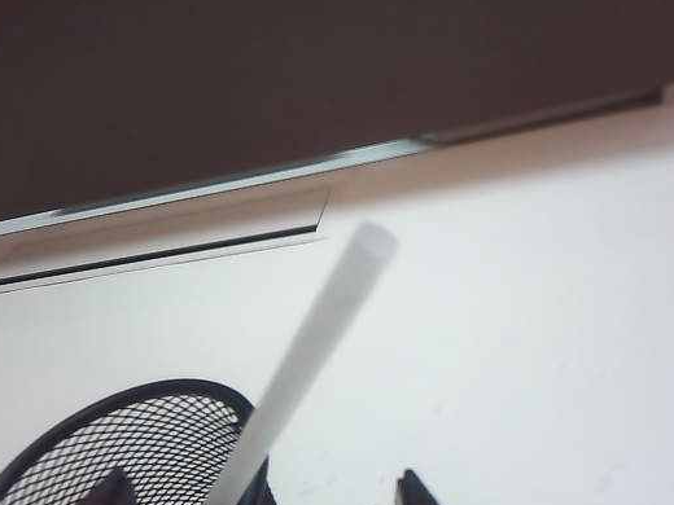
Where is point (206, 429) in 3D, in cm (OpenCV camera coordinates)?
(-4.2, 5.7, 18.9)

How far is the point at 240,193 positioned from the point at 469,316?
0.35 meters

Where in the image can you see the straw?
(313, 343)

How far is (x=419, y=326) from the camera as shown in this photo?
13.82 inches

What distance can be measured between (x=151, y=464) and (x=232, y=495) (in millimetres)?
71

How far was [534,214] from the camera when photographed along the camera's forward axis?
434mm

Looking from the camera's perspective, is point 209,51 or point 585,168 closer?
point 585,168

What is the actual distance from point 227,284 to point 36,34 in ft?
1.11

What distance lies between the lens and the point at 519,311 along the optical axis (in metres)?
0.34

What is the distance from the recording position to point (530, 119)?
579 mm

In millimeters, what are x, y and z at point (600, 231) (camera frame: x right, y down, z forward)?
(173, -14, 393)

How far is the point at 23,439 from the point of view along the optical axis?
353mm

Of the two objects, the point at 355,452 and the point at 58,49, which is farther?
the point at 58,49

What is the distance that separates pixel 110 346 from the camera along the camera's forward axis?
424 millimetres

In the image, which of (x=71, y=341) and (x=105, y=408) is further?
(x=71, y=341)

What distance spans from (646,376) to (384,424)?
123 mm

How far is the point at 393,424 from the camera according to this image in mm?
289

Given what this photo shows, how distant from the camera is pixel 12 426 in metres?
0.37
